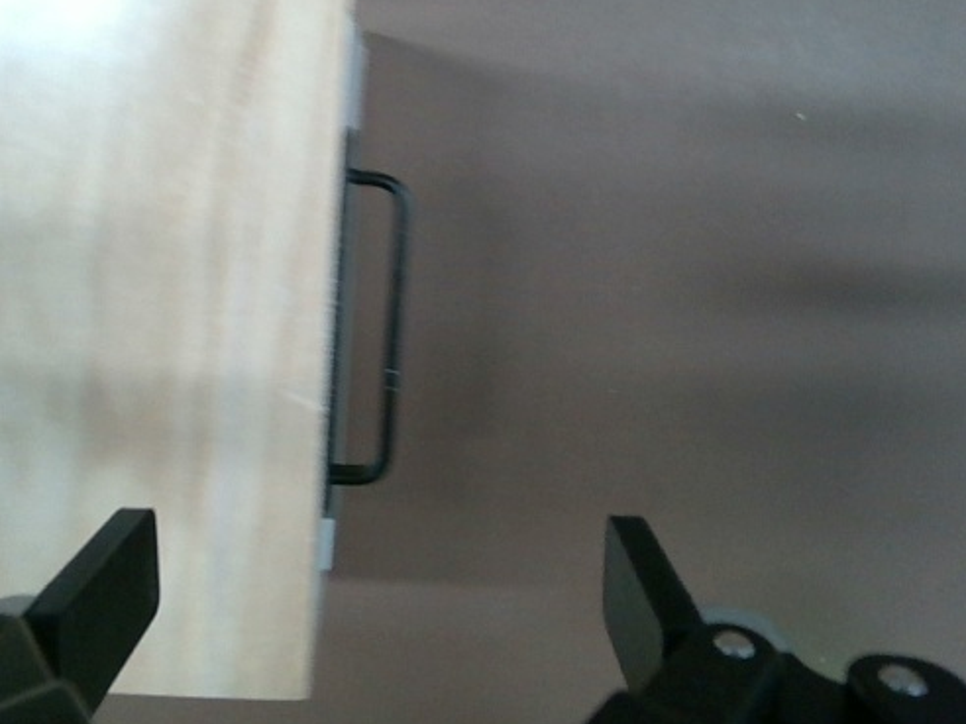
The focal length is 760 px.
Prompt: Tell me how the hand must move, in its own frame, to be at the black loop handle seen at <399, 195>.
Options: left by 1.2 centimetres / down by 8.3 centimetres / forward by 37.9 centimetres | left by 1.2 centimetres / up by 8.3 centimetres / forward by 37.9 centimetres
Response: left by 1.2 centimetres / up by 8.3 centimetres / forward by 37.9 centimetres

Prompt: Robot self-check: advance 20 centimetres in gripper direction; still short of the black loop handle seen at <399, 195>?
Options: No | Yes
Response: Yes

